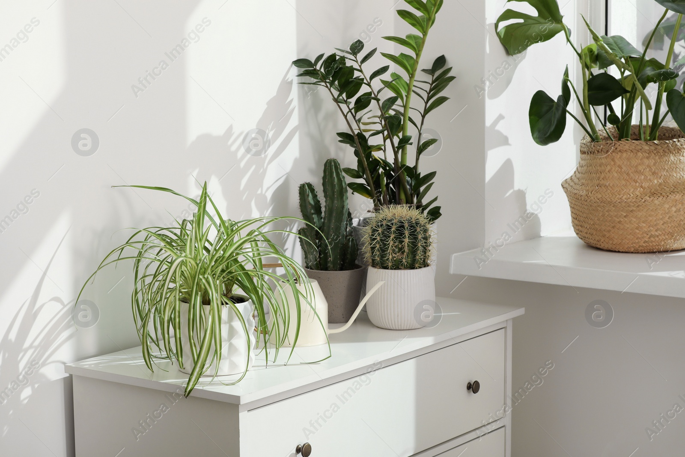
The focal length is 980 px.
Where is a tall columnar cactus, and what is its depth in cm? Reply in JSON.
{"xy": [328, 225], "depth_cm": 209.2}
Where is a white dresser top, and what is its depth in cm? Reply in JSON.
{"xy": [301, 373], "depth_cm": 173.5}
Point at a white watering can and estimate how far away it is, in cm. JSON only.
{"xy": [314, 315], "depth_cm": 190.9}
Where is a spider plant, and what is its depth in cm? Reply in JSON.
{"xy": [208, 284], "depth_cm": 165.6}
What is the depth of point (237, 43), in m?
2.079
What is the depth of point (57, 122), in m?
1.776
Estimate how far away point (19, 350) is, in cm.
174.6
